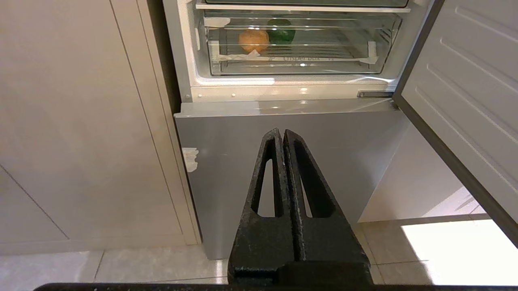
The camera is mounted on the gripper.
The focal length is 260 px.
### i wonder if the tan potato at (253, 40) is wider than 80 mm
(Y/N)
N

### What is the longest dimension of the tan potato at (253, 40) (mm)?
73

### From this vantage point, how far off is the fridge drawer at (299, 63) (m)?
0.669

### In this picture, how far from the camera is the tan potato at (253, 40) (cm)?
61.4

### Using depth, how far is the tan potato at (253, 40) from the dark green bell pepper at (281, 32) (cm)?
6.8

